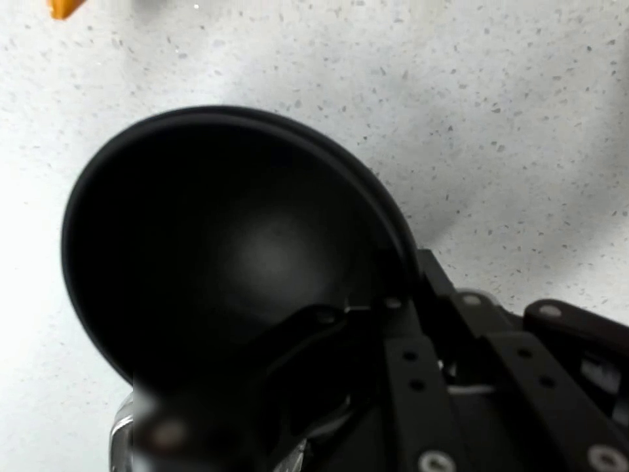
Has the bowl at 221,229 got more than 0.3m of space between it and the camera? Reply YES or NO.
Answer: NO
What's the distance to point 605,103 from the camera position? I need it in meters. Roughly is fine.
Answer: 0.21m
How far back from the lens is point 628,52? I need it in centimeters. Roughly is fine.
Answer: 19cm
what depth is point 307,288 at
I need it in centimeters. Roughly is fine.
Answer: 21cm
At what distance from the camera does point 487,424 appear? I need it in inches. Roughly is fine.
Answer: 3in
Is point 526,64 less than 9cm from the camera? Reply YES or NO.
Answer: NO
